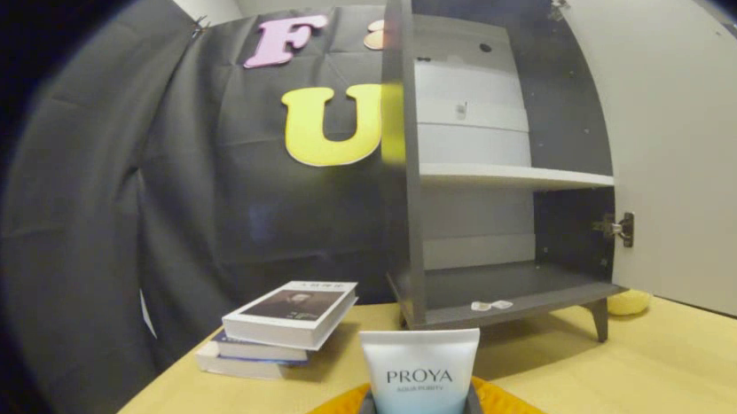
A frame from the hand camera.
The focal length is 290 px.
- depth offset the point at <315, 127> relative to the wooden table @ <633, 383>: 0.669 meters
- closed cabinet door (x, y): not in this picture
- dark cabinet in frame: YES
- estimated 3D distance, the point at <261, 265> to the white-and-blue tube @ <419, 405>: 0.815 meters
